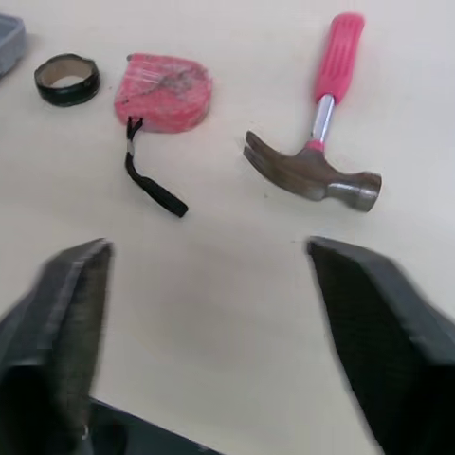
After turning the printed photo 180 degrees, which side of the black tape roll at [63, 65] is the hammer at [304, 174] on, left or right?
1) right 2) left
2
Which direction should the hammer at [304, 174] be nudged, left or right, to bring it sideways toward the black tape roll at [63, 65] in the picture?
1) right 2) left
2
